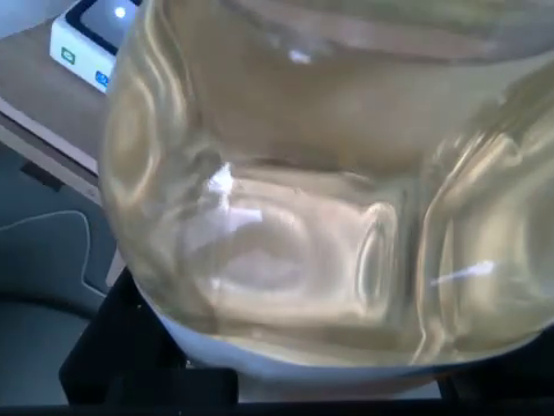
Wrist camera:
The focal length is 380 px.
Let me know the depth of the point at <16, 76>. (in centimetres) Answer in JSON.
Answer:
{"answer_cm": 42.8}
Let me know the depth of the point at <2, 45>. (in centimetres) Answer in JSON.
Answer:
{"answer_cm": 43.3}
Let me know the depth of the point at <82, 251>. (in centimetres) Answer in JSON.
Answer:
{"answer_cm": 102.2}
Let me know the depth of the point at <15, 98>. (in centimetres) Answer in JSON.
Answer:
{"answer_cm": 42.0}
